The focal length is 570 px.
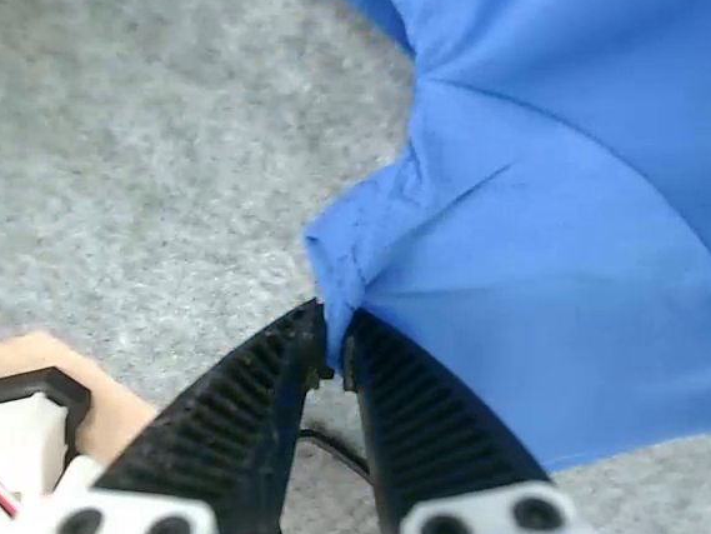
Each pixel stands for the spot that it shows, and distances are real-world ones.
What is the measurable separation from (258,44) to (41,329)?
98 millimetres

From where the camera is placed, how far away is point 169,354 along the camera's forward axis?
6.26 inches

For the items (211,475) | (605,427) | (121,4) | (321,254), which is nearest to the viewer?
(211,475)

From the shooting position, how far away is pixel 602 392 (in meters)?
0.162

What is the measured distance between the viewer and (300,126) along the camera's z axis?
130 mm

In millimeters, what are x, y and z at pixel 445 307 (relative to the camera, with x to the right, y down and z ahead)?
(24, 11, 152)

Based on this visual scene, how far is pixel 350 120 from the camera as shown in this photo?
13.0 centimetres

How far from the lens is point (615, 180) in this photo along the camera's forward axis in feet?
0.452

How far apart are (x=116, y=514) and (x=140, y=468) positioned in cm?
1.1

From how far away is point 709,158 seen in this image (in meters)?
0.134

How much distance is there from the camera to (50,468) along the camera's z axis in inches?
6.45

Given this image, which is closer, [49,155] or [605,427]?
[49,155]

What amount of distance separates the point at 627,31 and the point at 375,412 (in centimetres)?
9.5

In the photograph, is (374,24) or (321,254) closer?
(374,24)

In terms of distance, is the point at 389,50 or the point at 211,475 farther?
the point at 389,50

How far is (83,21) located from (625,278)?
0.468 feet

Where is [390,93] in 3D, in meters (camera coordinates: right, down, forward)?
(0.008, -0.039, 0.127)

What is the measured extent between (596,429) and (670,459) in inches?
1.23

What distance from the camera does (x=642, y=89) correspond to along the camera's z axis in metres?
0.128

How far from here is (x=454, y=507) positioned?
76 millimetres

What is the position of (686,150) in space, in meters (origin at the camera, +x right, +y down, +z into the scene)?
(0.077, -0.027, 0.133)

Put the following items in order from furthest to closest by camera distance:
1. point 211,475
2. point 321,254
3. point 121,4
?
point 321,254 > point 121,4 > point 211,475

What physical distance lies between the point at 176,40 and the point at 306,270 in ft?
0.203
